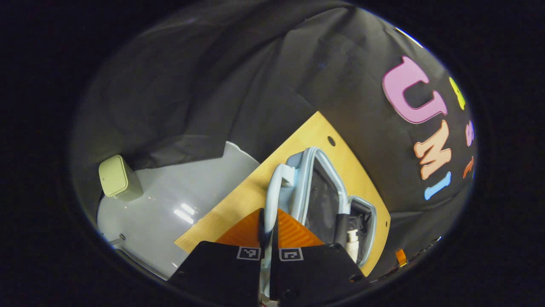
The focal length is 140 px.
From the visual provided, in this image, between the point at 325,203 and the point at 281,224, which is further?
the point at 325,203

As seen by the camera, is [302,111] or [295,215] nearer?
[295,215]

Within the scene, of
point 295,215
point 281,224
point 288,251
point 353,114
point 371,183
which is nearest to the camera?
point 288,251

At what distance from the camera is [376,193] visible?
643mm

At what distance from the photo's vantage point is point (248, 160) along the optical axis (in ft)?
3.61

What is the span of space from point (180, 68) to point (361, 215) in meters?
0.82

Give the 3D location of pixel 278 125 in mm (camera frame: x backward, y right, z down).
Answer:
(-797, 38, -211)

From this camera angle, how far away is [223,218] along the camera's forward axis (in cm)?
18.3

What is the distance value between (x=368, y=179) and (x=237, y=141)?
3.238 ft

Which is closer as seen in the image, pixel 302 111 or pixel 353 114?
pixel 353 114

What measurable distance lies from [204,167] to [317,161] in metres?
0.80

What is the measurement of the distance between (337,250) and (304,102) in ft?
2.25

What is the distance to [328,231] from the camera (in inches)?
9.33

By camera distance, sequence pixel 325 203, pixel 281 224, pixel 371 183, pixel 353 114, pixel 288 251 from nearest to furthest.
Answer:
pixel 288 251 < pixel 281 224 < pixel 325 203 < pixel 353 114 < pixel 371 183

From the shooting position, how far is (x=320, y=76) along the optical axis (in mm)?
480

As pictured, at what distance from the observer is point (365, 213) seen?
0.37 metres

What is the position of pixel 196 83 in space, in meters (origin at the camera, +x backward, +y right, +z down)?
(-0.376, -0.279, -0.306)

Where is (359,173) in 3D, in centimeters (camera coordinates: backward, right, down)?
(-58.6, 44.3, 9.9)

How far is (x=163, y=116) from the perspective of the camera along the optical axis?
390 millimetres

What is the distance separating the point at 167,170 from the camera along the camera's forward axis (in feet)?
2.17

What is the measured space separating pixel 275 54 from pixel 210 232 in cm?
73.0

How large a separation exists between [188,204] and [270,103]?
81.8 centimetres

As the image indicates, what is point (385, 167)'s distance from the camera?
556mm
